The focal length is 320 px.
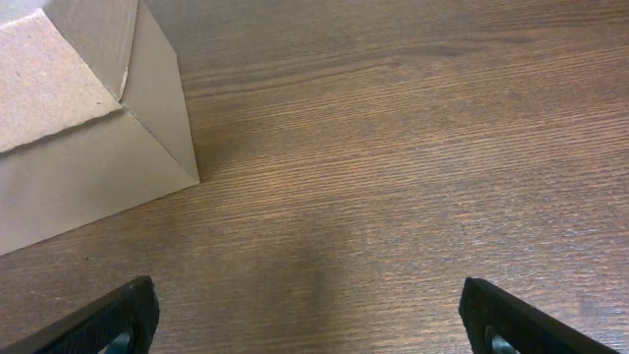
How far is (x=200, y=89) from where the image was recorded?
252 millimetres

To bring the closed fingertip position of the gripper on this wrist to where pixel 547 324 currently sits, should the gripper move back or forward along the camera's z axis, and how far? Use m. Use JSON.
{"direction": "back", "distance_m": 0.030}

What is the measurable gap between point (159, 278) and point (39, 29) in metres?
0.14

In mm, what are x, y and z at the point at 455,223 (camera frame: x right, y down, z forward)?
(81, 27, 180)

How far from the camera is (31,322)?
0.18 metres

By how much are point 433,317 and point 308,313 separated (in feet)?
0.21

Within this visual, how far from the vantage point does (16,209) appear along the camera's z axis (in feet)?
0.58

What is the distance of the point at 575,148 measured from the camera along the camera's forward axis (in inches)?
7.55

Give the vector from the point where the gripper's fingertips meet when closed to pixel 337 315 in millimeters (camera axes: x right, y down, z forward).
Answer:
(14, 38, 71)

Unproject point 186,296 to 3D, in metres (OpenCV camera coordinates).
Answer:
(-0.071, 0.068, 0.179)

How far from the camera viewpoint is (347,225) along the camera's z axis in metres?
0.19

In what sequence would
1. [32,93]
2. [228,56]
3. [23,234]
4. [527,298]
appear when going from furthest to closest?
[228,56], [23,234], [527,298], [32,93]

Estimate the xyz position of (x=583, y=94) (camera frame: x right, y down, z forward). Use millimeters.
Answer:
(179, -53, 208)

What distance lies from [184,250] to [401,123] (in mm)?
161

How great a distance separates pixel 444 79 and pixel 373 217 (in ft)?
0.39

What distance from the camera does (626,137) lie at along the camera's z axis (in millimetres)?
192

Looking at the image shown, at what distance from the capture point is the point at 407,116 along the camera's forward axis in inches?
8.54

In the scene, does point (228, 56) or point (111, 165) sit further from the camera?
point (228, 56)

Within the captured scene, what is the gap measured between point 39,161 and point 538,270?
0.26 metres

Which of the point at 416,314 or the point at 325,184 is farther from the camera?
the point at 325,184

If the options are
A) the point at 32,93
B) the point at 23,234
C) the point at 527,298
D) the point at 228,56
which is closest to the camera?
the point at 32,93

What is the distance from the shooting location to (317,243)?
7.26 inches

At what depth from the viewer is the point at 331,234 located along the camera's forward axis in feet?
0.61

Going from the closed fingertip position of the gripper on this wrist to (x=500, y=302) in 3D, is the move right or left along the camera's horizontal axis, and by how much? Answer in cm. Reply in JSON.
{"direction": "right", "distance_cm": 4.6}

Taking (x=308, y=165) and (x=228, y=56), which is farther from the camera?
(x=228, y=56)

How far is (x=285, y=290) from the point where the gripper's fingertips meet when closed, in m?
0.09

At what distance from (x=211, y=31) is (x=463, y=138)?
22.8 centimetres
